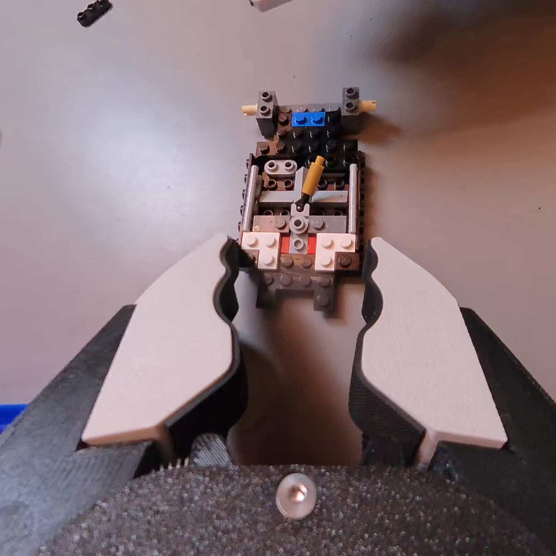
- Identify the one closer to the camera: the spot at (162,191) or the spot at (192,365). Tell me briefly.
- The spot at (192,365), I think.
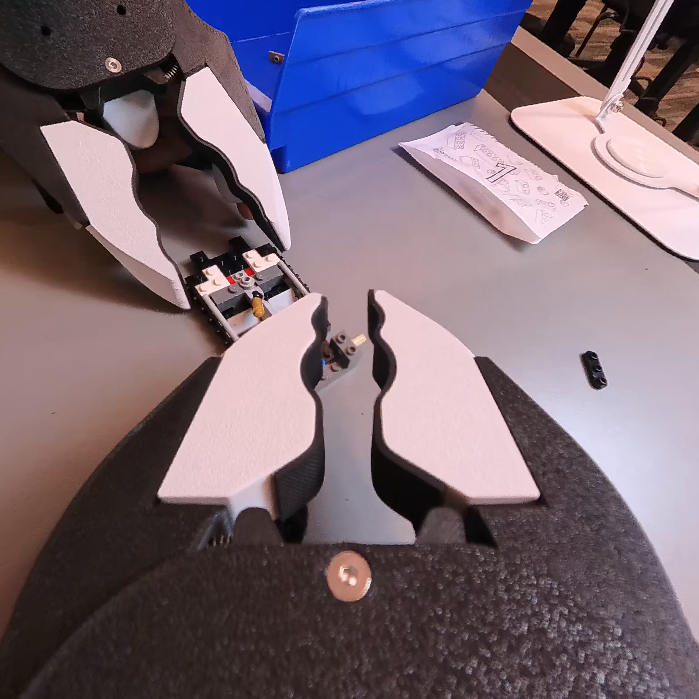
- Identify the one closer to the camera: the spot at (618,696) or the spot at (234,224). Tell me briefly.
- The spot at (618,696), I think.
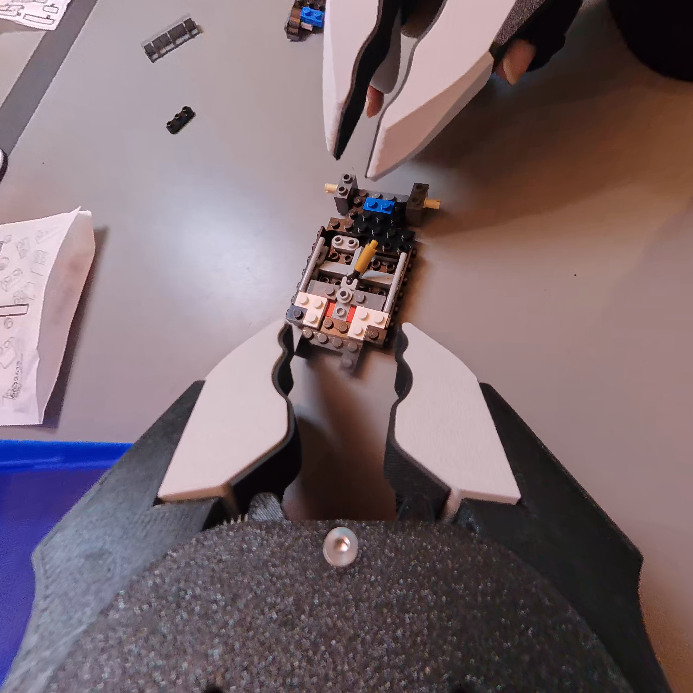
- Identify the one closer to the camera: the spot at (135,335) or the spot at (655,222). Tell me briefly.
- The spot at (655,222), I think.
